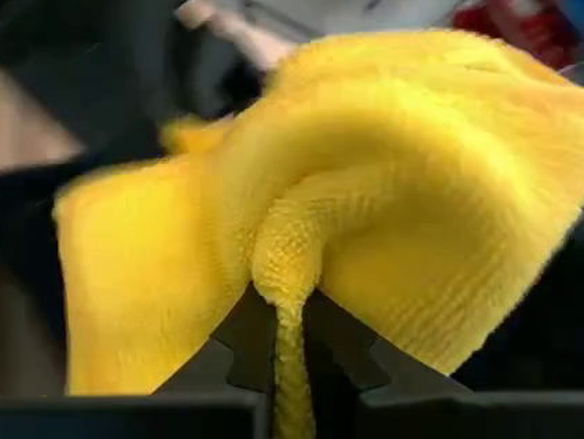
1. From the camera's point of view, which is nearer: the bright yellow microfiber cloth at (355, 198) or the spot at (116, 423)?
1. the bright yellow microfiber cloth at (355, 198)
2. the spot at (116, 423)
2
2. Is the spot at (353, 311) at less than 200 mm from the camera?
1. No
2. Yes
2
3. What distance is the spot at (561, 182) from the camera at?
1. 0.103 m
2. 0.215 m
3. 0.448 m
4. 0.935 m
1
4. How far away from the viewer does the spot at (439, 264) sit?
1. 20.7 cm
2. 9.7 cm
2
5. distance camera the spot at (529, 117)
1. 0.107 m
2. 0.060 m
1
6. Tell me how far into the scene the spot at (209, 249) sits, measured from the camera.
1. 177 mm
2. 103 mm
2
